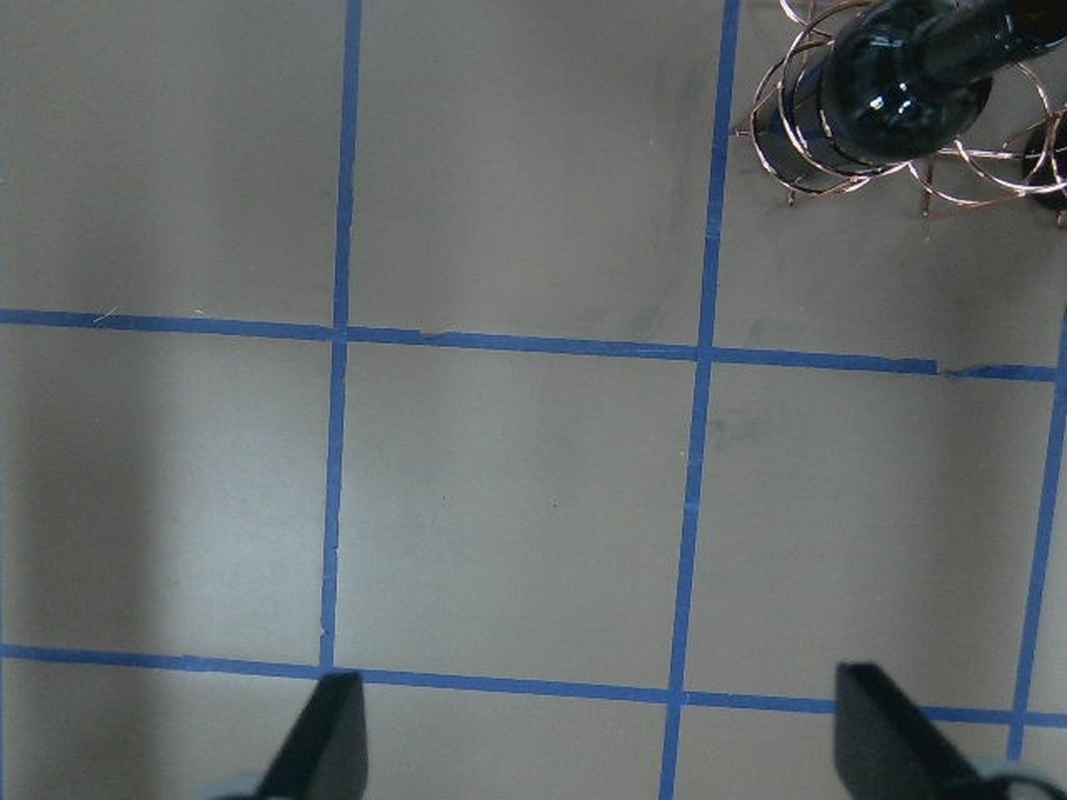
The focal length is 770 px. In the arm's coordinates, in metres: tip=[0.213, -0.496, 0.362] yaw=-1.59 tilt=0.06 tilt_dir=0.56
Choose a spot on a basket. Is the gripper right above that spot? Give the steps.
Basket: pixel (809, 150)
Going straight down, the gripper lands at: (575, 463)
Gap right in the picture ~ 0.120 m
Gap up in the picture ~ 0.173 m
Picture right, in the arm's axes = (cos(yaw), sin(yaw)) = (cos(-1.59), sin(-1.59)) = (-0.019, -1.000)
Picture up, in the arm's axes = (-sin(yaw), cos(yaw)) = (1.000, -0.019)
Move = gap right * picture right + gap up * picture up = 0.120 * (-0.019, -1.000) + 0.173 * (1.000, -0.019) = (0.171, -0.123) m
Target = tip + move = (0.213, -0.496) + (0.171, -0.123) = (0.384, -0.619) m
Length of the move = sqrt(0.171**2 + (-0.123)**2) = 0.211 m
Lined up (within 0.02 m)? 0.211 >= 0.02, so no
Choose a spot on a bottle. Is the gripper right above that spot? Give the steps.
Bottle: pixel (901, 75)
Going straight down, the gripper lands at: (575, 463)
Gap right in the picture ~ 0.136 m
Gap up in the picture ~ 0.186 m
Picture right, in the arm's axes = (cos(yaw), sin(yaw)) = (cos(-1.59), sin(-1.59)) = (-0.019, -1.000)
Picture up, in the arm's axes = (-sin(yaw), cos(yaw)) = (1.000, -0.019)
Move = gap right * picture right + gap up * picture up = 0.136 * (-0.019, -1.000) + 0.186 * (1.000, -0.019) = (0.183, -0.140) m
Target = tip + move = (0.213, -0.496) + (0.183, -0.140) = (0.396, -0.636) m
Length of the move = sqrt(0.183**2 + (-0.140)**2) = 0.230 m
Lined up (within 0.02 m)? 0.230 >= 0.02, so no
